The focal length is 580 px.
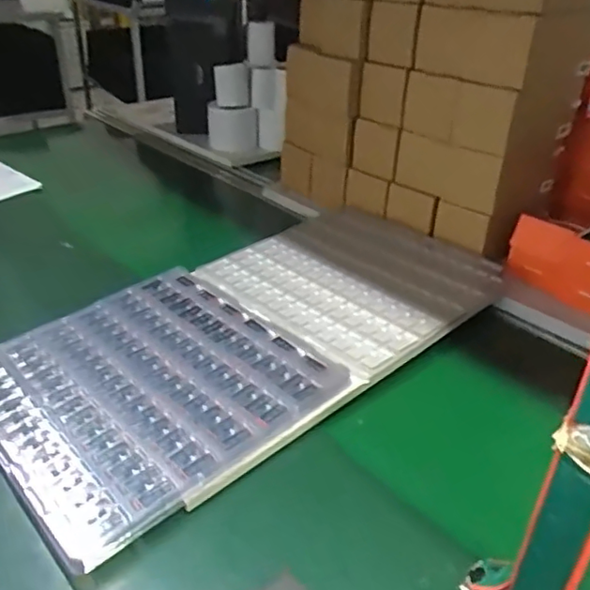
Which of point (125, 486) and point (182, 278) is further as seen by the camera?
point (182, 278)

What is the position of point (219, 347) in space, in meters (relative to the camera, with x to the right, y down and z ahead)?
(-0.107, 0.075, 0.825)

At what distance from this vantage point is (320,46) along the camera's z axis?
50.01 inches

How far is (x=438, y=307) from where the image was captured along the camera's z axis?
35.96 inches

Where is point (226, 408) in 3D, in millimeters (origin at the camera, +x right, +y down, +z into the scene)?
(-85, 141, 717)

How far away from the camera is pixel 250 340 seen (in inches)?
32.82

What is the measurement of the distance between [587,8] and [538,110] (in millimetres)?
153

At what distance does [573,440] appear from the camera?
406mm

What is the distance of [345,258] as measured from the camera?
3.476ft

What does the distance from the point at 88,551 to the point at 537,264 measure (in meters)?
0.836

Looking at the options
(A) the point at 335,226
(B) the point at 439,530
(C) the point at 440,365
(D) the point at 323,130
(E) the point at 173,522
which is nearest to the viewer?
(E) the point at 173,522

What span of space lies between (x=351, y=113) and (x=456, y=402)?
23.92 inches

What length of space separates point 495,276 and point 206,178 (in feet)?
3.556

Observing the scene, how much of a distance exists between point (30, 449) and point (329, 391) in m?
0.369

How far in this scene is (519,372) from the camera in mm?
1032

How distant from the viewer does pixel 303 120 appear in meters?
1.333

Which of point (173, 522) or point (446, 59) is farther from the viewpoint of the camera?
point (446, 59)

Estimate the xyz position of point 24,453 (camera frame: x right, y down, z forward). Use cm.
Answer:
(-31.4, 18.4, 66.3)

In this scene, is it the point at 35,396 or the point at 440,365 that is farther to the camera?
the point at 440,365

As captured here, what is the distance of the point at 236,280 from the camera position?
997mm

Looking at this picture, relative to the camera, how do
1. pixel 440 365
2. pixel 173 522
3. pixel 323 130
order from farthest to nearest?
pixel 323 130, pixel 440 365, pixel 173 522

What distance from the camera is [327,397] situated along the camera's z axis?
74.4cm

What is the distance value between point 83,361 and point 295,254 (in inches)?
17.00
